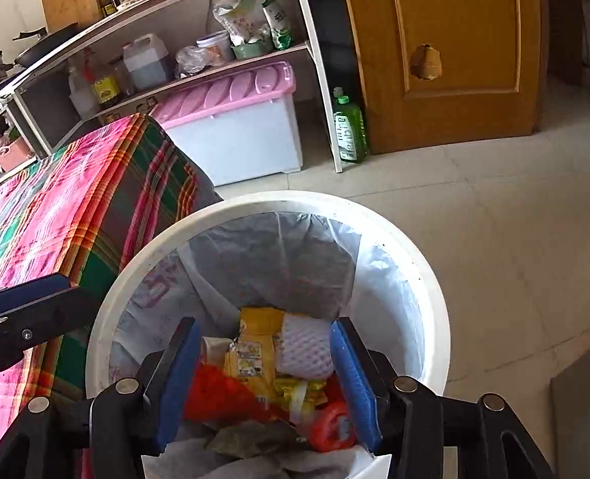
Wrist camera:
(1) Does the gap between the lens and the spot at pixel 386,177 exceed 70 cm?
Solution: yes
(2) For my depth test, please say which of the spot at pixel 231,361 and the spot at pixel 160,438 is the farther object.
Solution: The spot at pixel 231,361 lies farther out.
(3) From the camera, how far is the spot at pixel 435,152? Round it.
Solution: Around 104 cm.
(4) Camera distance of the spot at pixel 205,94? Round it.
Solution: 99 cm or so.
